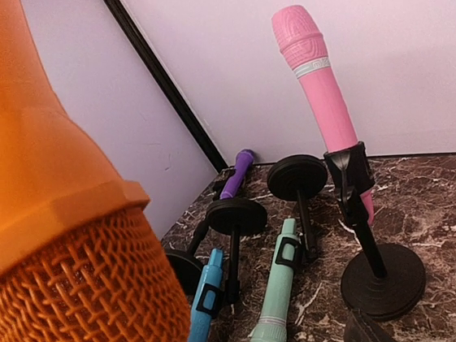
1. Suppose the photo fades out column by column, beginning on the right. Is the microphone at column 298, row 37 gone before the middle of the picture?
yes
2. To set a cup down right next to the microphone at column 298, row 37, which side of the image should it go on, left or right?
right
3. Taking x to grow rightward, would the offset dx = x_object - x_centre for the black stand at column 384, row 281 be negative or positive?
positive
